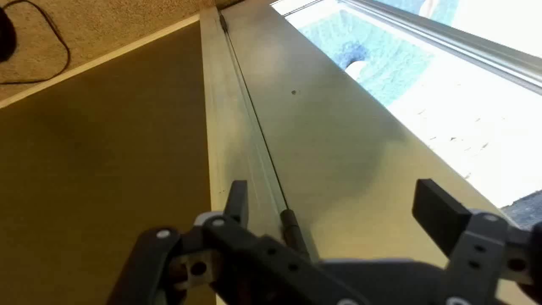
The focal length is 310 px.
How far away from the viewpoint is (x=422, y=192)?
0.496ft

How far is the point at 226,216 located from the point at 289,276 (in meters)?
0.05

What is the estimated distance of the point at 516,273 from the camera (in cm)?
11.3

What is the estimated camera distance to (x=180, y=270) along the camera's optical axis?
0.11 m

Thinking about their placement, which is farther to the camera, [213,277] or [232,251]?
[213,277]

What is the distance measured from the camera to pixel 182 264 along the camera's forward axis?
0.360 feet

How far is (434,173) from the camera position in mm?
216

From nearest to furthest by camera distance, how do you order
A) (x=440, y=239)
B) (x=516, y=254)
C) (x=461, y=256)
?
(x=461, y=256) → (x=516, y=254) → (x=440, y=239)

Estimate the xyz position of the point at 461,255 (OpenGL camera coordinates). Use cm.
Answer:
(5.4, -2.9, -8.8)

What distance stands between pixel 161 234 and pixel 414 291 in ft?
0.26

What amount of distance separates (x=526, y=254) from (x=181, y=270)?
122 mm

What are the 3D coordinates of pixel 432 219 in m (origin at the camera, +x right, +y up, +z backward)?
(0.073, -0.030, -0.141)

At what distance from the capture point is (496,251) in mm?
90

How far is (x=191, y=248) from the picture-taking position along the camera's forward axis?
0.11 m

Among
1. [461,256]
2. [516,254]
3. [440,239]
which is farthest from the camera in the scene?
[440,239]

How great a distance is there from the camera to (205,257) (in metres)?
0.11

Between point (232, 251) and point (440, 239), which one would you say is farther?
point (440, 239)

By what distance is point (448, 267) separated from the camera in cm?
8.3

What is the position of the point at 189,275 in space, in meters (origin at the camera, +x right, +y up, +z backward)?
(-0.030, -0.045, -0.114)

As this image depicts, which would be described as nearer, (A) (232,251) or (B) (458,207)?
(A) (232,251)

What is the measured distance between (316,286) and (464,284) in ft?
0.12

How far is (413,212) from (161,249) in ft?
0.41

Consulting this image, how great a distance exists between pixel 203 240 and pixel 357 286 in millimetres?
56
